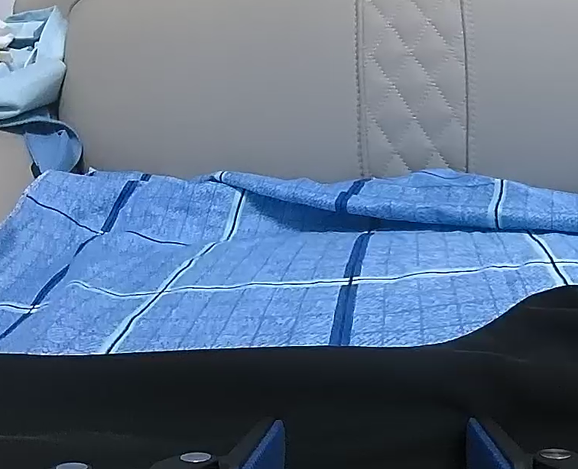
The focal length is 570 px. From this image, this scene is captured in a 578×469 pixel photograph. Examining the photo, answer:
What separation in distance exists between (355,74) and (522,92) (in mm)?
127

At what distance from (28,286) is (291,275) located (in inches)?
7.61

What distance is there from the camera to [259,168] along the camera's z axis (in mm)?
457

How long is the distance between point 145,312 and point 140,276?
6.3cm

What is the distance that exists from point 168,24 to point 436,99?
254mm

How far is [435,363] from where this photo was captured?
0.530 feet

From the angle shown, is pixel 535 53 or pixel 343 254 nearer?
pixel 343 254

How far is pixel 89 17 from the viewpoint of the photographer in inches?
21.39

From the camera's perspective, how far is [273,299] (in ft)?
0.925

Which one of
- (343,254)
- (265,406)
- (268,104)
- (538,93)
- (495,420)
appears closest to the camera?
(495,420)

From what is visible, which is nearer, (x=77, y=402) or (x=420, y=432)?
(x=420, y=432)

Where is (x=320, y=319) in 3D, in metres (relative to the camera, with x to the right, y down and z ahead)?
(0.014, 0.038, 0.252)

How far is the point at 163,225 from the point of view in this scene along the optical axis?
431 millimetres

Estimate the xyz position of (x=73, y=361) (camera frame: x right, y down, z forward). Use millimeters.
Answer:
(-83, 46, 205)

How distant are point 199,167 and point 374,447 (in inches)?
14.36

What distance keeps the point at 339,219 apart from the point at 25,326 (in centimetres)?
21.9

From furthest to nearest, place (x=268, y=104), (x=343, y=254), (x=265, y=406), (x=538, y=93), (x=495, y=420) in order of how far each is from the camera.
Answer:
(x=268, y=104) > (x=538, y=93) > (x=343, y=254) > (x=265, y=406) > (x=495, y=420)

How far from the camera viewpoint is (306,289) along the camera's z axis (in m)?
0.288

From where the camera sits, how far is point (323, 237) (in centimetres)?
37.9

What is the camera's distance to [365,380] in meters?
0.165

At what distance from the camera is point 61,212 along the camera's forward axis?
43.5cm

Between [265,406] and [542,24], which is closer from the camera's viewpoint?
[265,406]

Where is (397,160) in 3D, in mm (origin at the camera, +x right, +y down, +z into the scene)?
(80, -57, 426)
